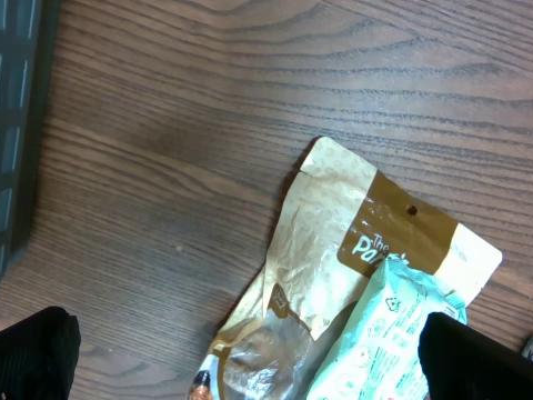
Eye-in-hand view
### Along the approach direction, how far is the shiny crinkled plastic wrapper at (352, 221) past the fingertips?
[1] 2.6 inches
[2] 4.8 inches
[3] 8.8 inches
[2]

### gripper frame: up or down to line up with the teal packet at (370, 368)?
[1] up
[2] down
[2]

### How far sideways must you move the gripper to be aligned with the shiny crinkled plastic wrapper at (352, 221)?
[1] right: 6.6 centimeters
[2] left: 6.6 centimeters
[1]

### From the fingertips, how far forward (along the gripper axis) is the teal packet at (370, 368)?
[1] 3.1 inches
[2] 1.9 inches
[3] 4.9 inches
[1]

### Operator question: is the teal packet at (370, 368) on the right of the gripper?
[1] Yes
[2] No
[1]

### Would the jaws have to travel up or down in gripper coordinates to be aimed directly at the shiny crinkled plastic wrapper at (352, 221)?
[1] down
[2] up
[1]

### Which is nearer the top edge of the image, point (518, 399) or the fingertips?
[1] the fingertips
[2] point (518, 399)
[1]

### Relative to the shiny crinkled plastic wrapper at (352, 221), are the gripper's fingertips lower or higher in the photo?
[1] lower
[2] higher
[1]

